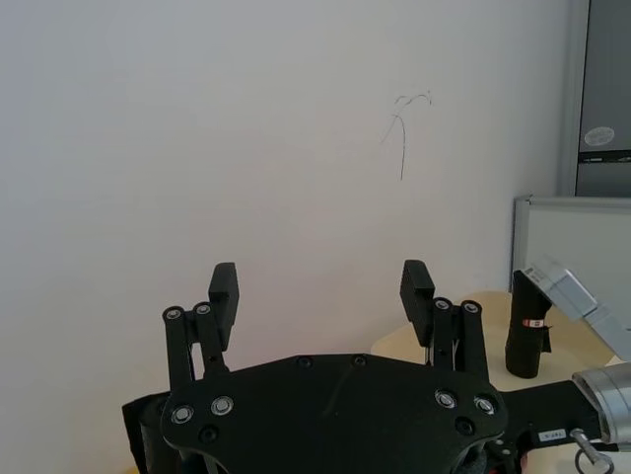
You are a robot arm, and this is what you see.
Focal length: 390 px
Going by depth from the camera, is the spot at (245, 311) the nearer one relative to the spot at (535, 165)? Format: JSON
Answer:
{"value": true}
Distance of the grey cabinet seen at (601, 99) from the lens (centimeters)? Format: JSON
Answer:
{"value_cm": 105.4}
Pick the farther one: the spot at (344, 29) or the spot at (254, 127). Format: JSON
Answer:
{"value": "spot at (344, 29)"}
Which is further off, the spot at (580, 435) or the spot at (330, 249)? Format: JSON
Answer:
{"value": "spot at (330, 249)"}
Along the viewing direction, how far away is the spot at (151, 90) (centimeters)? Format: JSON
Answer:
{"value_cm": 40.3}
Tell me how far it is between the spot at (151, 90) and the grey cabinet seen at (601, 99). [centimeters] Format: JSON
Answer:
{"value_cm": 118.1}
